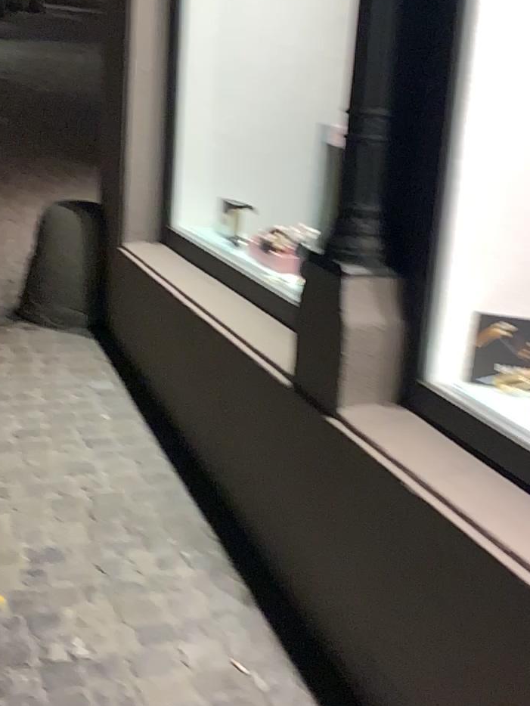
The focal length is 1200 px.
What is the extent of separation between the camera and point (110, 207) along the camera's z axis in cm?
444

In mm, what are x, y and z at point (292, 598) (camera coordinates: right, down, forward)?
(62, 559, 2725)

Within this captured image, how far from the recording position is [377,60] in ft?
7.99

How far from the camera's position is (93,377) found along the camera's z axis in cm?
413

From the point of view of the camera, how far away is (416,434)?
242 centimetres

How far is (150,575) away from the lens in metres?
2.84

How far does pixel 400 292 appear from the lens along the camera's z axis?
250 cm

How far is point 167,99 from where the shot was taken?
4.26 meters

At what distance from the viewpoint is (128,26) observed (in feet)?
13.7

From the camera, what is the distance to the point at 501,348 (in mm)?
2487
